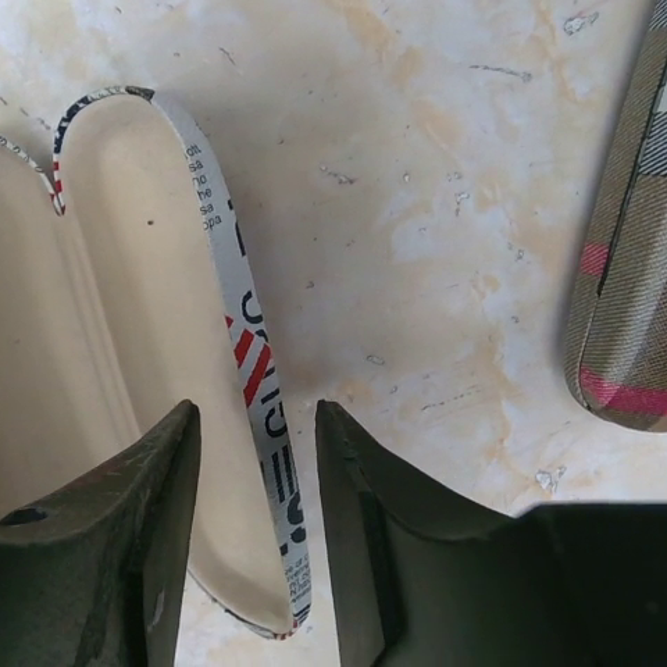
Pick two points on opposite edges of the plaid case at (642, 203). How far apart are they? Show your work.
Actual size ≈ 11.3 cm
Edge pixels: (642, 46), (642, 430)
Apparent size = 430 - 46 = 384 px
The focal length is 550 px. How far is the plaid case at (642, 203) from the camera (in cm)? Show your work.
Distance = focal length * actual size / apparent size = 550 * 11.3 / 384 = 16.2 cm
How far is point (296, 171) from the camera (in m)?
0.163
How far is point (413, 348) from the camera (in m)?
0.184
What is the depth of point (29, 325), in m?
0.168
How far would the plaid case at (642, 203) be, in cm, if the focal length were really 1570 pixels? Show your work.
Distance = focal length * actual size / apparent size = 1570 * 11.3 / 384 = 46.2 cm
